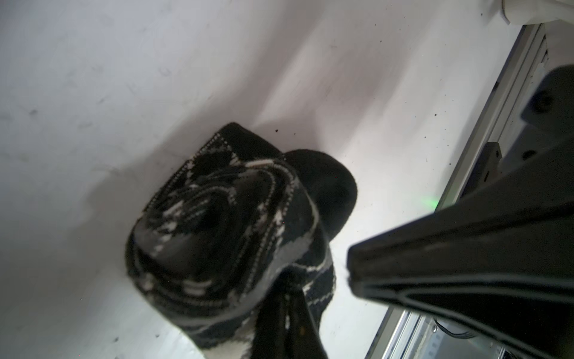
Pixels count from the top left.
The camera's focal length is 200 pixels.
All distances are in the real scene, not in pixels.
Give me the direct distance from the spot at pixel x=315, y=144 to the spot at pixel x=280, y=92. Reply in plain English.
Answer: A string stretched from the spot at pixel x=315, y=144 to the spot at pixel x=280, y=92 would measure 1.4 inches.
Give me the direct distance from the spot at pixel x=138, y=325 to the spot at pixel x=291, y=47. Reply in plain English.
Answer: A string stretched from the spot at pixel x=138, y=325 to the spot at pixel x=291, y=47 would measure 5.8 inches.
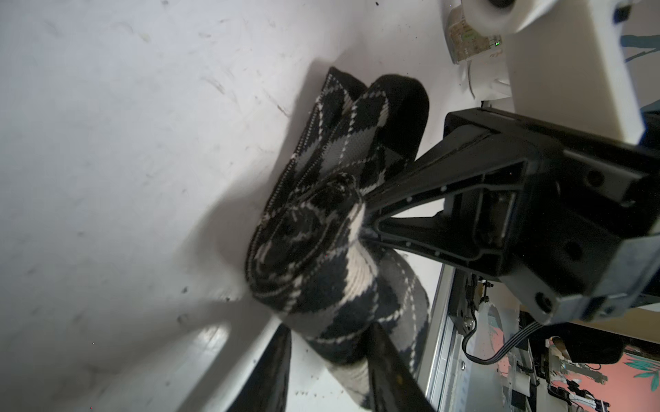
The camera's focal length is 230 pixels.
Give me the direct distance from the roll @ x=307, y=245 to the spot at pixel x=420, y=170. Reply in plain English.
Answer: A string stretched from the roll @ x=307, y=245 to the spot at pixel x=420, y=170 would measure 2.6 inches.
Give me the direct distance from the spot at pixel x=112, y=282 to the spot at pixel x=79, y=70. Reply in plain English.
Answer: A string stretched from the spot at pixel x=112, y=282 to the spot at pixel x=79, y=70 would measure 2.1 inches.
